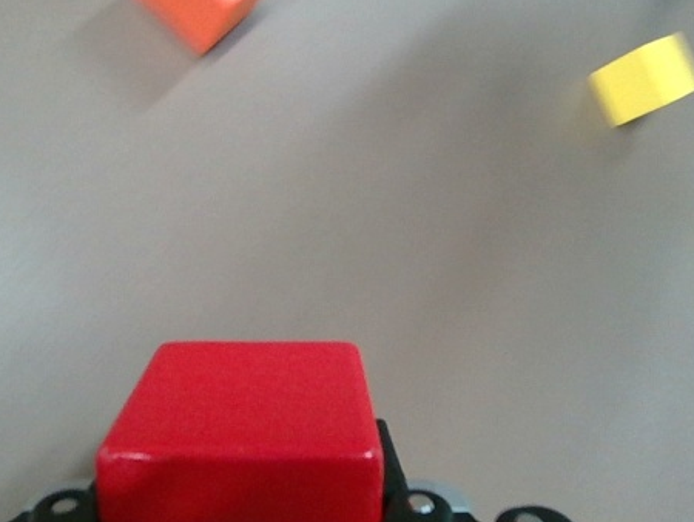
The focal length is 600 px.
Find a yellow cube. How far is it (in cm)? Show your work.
Pixel: (654, 76)
Endpoints: (632, 51), (660, 107)
Size in pixels = sqrt((660 - 632)^2 + (107 - 51)^2) = 63 px
True size: about 4.9 cm
Distance from the camera = focal length * true size / size in pixels = 600 * 4.9 / 63 = 46.7 cm
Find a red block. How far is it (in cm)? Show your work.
Pixel: (239, 454)
Endpoints: (97, 463), (383, 463)
Size in pixels = 383 - 97 = 286 px
True size: about 5.0 cm
Distance from the camera = focal length * true size / size in pixels = 600 * 5.0 / 286 = 10.5 cm
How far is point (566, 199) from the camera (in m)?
0.43
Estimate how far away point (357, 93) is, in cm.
36.0
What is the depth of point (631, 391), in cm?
40.3
